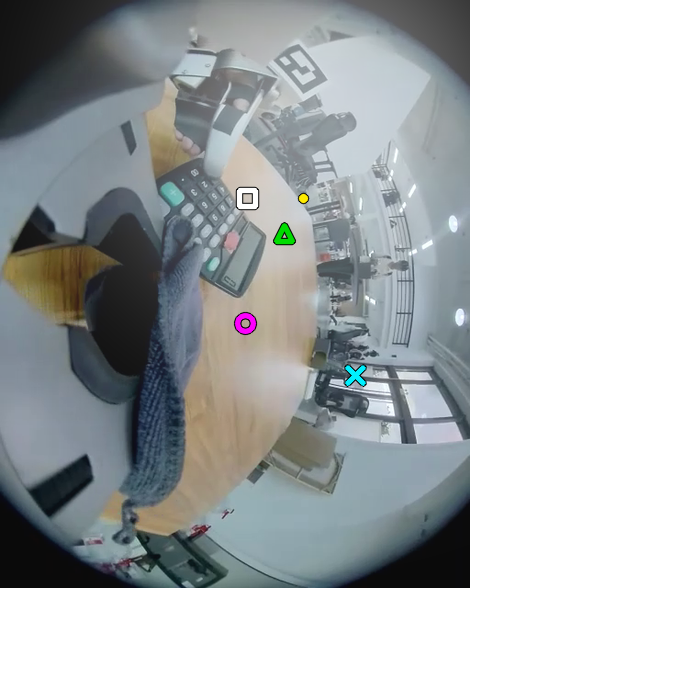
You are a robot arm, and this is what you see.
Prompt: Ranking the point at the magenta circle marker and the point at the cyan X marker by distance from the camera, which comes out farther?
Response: The point at the cyan X marker

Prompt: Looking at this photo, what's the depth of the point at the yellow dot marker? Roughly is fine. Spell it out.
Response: Two hundred fifty-two centimetres

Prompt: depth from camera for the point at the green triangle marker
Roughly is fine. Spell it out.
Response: Thirty-seven centimetres

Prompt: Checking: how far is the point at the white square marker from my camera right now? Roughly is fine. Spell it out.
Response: Twenty-four centimetres

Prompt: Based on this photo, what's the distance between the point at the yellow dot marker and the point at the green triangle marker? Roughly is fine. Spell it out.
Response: Three hundred sixteen centimetres

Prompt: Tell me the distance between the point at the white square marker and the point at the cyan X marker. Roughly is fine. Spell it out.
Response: Five hundred twenty-nine centimetres

